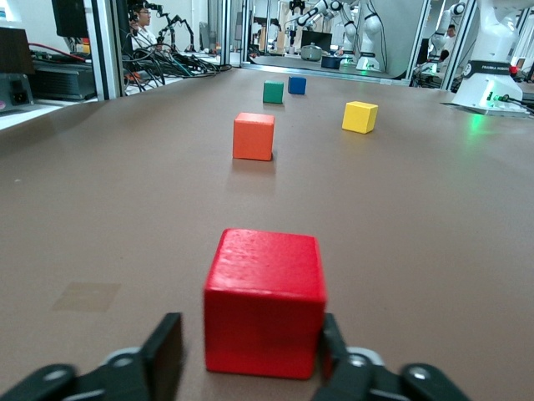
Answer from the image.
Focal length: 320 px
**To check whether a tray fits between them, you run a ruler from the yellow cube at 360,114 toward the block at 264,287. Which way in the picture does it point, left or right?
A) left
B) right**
A) left

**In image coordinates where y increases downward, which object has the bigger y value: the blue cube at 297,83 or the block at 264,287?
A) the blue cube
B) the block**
B) the block

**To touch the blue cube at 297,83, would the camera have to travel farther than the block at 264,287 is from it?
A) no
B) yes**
B) yes

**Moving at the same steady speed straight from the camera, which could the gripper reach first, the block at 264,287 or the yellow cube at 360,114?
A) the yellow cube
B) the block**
B) the block

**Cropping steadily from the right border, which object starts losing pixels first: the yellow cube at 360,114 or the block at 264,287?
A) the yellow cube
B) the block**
A) the yellow cube

